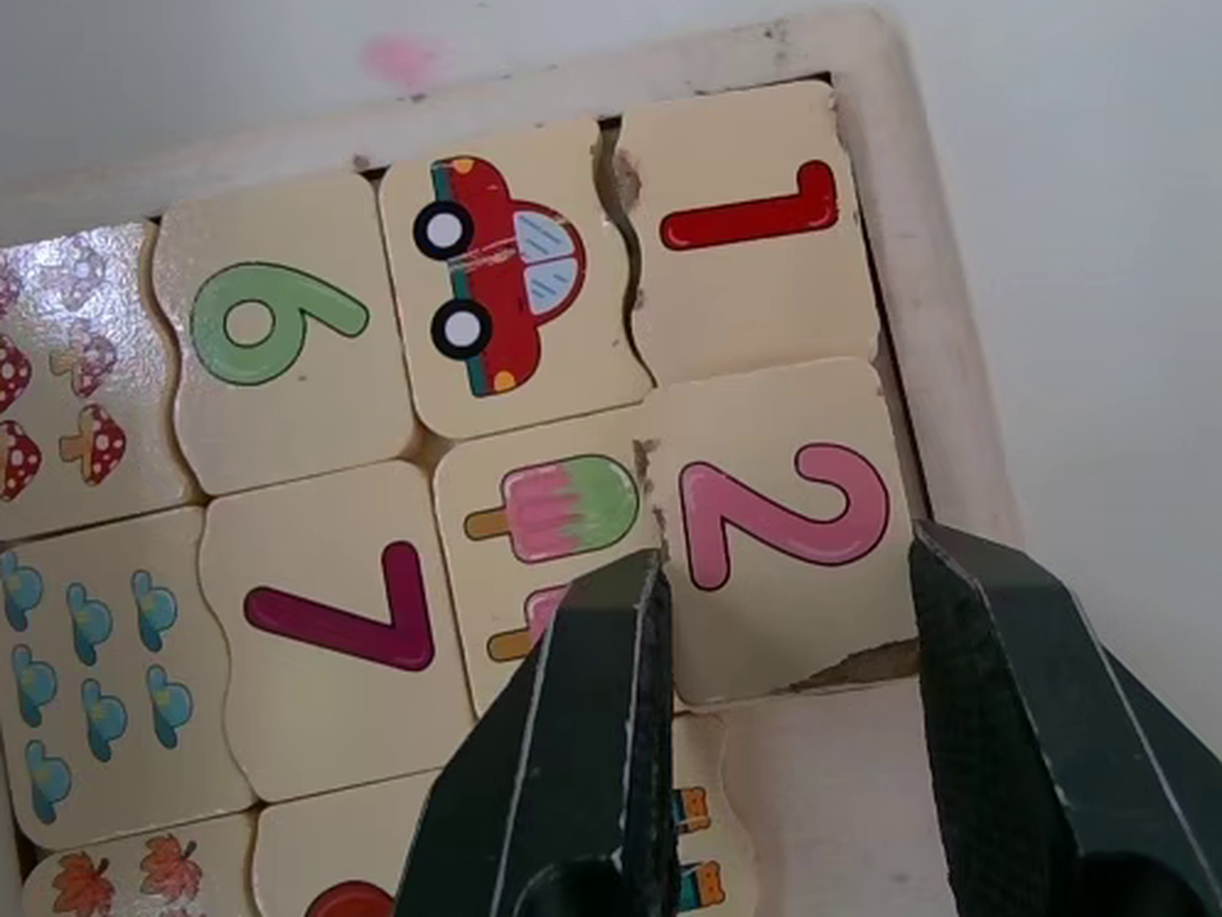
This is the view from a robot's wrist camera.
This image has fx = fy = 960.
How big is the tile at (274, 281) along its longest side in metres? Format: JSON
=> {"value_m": 0.035}
